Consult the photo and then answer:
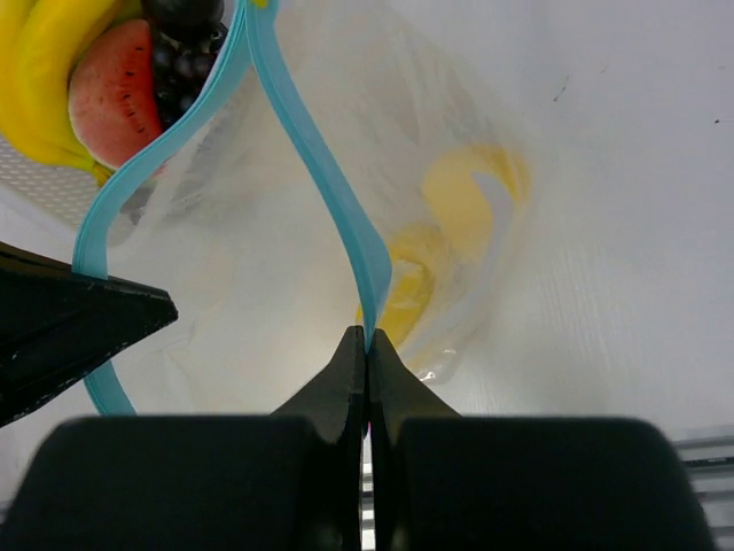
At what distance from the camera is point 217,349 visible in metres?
0.451

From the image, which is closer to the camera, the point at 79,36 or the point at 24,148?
the point at 79,36

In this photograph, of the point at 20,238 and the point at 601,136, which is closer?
the point at 601,136

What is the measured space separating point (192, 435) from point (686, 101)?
44.7cm

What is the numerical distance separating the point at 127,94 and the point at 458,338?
13.58 inches

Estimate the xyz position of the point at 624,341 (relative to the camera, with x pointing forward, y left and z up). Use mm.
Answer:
(374, -212, -51)

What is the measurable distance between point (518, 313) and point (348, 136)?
0.222m

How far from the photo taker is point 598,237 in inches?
14.76

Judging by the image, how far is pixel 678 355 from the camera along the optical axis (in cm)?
36.6

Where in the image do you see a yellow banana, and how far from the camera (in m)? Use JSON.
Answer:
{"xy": [30, 69], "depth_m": 0.334}

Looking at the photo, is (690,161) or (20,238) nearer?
(690,161)

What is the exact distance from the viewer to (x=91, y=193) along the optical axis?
0.423 metres

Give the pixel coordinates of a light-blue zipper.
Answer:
(330,184)

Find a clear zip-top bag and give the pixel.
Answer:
(264, 231)

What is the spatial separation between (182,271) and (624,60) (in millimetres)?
444

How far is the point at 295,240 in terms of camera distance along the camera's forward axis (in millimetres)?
429

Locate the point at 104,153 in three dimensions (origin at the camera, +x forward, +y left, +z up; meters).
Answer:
(0.349, 0.209, 0.100)

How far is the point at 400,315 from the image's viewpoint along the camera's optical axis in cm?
41.1

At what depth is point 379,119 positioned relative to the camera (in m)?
0.408

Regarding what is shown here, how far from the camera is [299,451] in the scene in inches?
1.43
